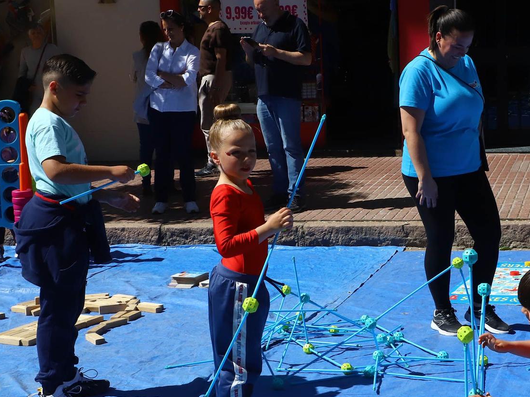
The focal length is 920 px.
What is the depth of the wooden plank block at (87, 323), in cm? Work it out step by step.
Edge pixels: (74, 325), (103, 316)
Real size ≈ 18.5 cm
Size in pixels = √((103 − 74)² + (325 − 316)²) = 30 px
Distance = focal length × real size ÷ size in pixels = 920 × 18.5 ÷ 30 = 567.3 cm
